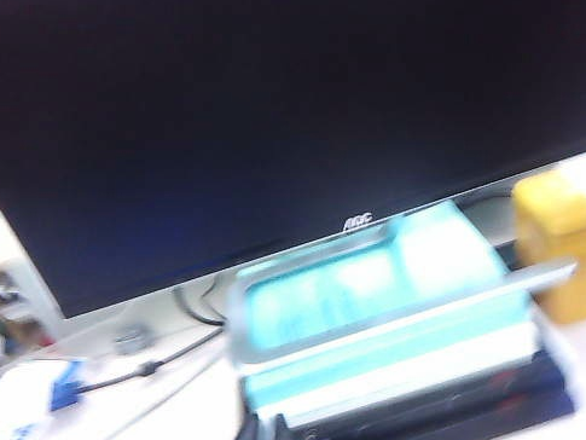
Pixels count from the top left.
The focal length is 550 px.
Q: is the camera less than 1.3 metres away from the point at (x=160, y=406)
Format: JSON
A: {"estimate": true}
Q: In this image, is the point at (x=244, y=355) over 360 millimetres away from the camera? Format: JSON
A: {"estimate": true}
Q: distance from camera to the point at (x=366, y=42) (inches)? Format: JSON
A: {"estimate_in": 15.7}
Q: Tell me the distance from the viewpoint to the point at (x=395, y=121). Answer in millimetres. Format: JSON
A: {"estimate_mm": 433}
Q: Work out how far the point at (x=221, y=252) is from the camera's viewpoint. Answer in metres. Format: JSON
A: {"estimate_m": 0.472}
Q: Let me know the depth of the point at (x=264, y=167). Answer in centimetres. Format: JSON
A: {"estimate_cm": 43.7}
